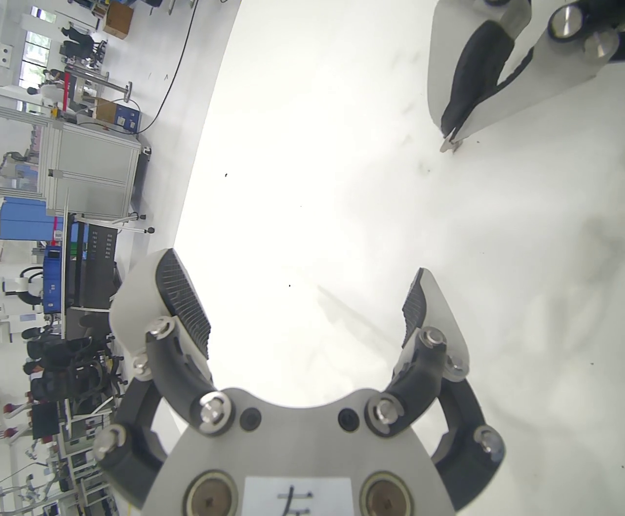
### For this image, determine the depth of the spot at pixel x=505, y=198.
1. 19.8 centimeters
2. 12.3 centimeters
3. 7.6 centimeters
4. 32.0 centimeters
2

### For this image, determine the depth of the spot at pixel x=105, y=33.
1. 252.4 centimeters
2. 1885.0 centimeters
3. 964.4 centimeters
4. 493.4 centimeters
4

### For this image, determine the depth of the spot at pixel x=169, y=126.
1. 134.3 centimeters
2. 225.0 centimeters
2

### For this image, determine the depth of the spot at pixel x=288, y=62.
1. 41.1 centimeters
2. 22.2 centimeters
2

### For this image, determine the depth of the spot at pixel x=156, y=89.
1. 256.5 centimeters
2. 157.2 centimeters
1

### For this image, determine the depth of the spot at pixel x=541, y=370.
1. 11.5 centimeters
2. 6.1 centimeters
1

